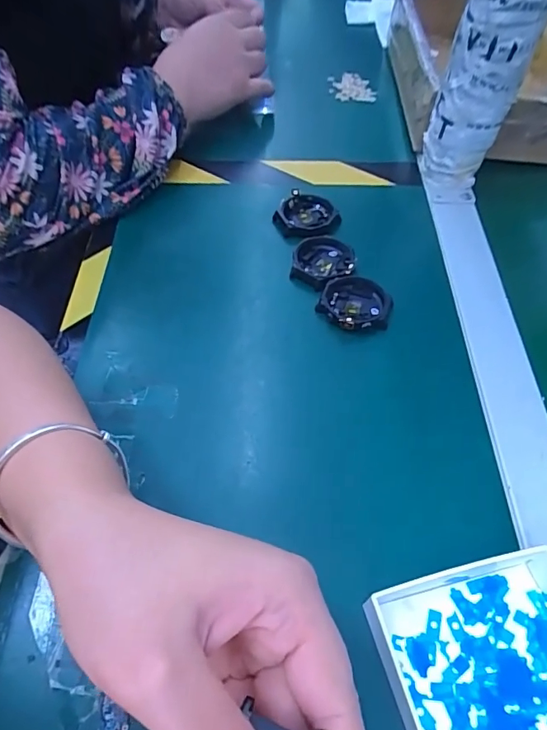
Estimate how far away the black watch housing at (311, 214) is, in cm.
41.5
